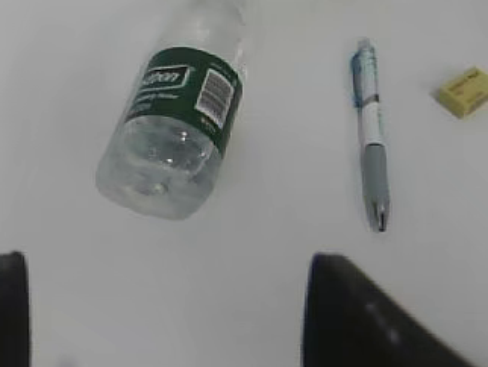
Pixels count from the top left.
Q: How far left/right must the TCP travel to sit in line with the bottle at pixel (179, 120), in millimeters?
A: right: 12
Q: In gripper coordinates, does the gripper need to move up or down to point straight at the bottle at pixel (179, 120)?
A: down
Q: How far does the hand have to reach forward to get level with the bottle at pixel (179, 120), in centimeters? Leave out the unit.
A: 24.9
